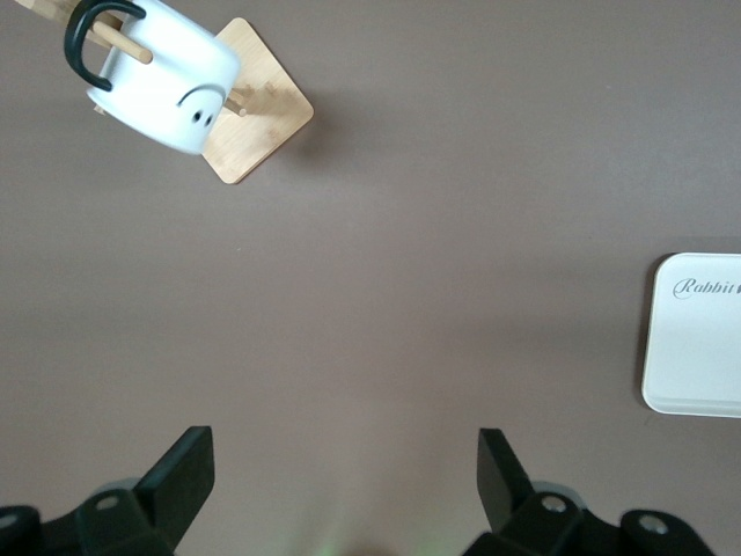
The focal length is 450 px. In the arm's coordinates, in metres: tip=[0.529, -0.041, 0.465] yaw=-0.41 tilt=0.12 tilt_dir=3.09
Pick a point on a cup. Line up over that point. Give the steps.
Cup: at (162, 86)
Spot straight below the gripper: (404, 283)
Offset right in the picture: about -0.162 m
Offset up in the picture: about 0.188 m
Picture right, in the arm's axes = (cos(yaw), sin(yaw)) = (cos(-0.41), sin(-0.41)) = (0.917, -0.399)
Picture up, in the arm's axes = (-sin(yaw), cos(yaw)) = (0.399, 0.917)
Move = offset right * picture right + offset up * picture up = -0.162 * (0.917, -0.399) + 0.188 * (0.399, 0.917) = (-0.074, 0.237) m
Target = tip + move = (0.529, -0.041) + (-0.074, 0.237) = (0.455, 0.196) m
Distance to move = sqrt((-0.074)^2 + 0.237^2) = 0.248 m
Lined up already (within 0.02 m)? 0.248 >= 0.02, so no
